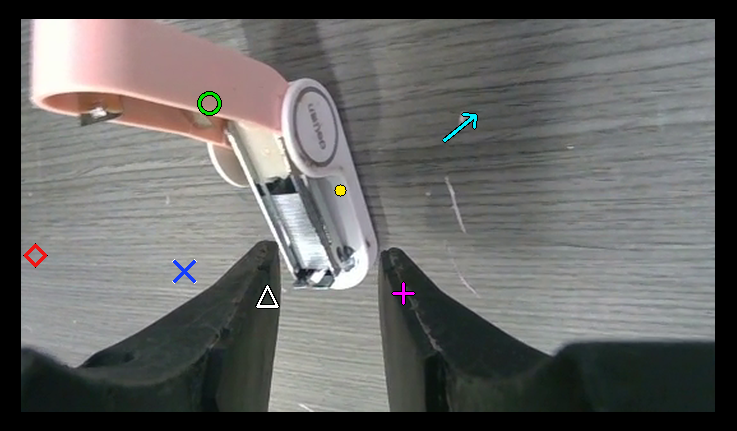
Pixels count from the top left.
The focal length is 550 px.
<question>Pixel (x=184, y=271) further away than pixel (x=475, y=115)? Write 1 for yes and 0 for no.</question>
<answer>1</answer>
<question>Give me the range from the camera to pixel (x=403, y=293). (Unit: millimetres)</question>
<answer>About 105 millimeters</answer>
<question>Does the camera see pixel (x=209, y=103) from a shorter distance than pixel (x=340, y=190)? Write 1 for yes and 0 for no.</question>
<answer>1</answer>
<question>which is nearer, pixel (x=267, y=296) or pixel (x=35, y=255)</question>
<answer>Pixel (x=267, y=296)</answer>
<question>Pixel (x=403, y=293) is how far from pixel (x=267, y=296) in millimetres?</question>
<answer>About 32 millimeters</answer>
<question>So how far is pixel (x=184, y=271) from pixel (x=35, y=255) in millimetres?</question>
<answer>About 93 millimeters</answer>
